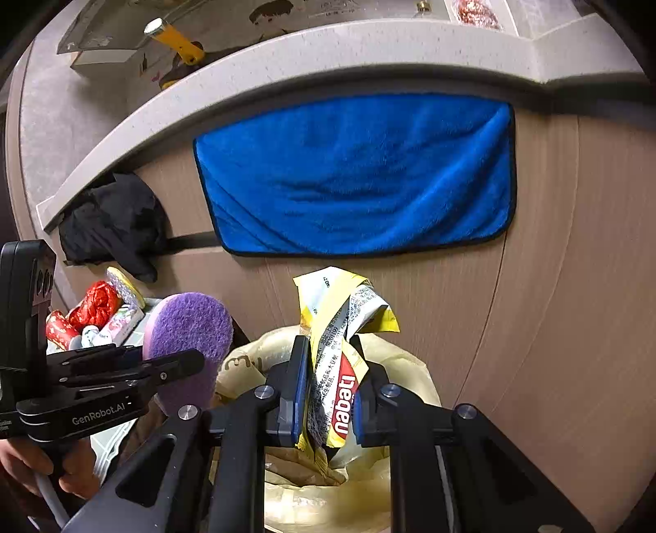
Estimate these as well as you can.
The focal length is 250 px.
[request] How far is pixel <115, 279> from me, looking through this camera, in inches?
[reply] 13.5 in
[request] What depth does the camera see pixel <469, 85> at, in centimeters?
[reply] 16.1 cm
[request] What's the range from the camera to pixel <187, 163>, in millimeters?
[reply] 273 mm
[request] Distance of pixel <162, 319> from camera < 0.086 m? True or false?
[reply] False
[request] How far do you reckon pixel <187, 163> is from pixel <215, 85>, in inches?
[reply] 4.6 in
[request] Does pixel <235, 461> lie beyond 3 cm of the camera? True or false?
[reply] True
